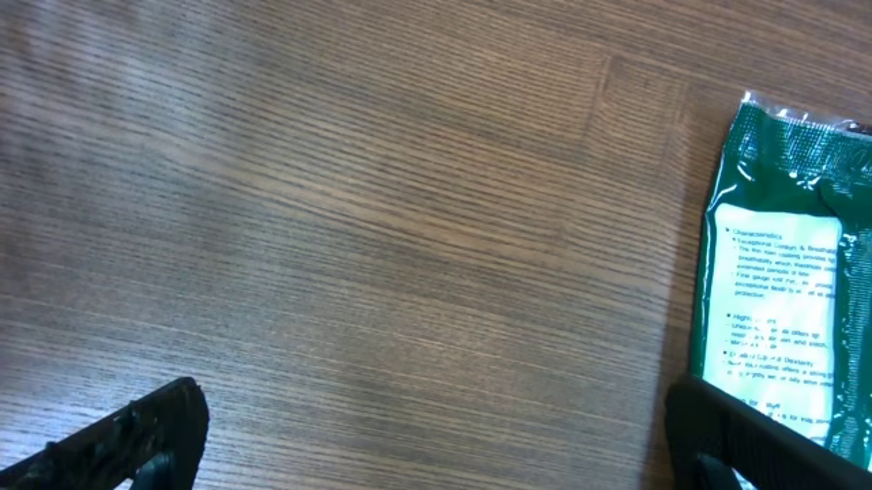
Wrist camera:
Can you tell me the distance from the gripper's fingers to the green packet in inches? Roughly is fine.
6 in
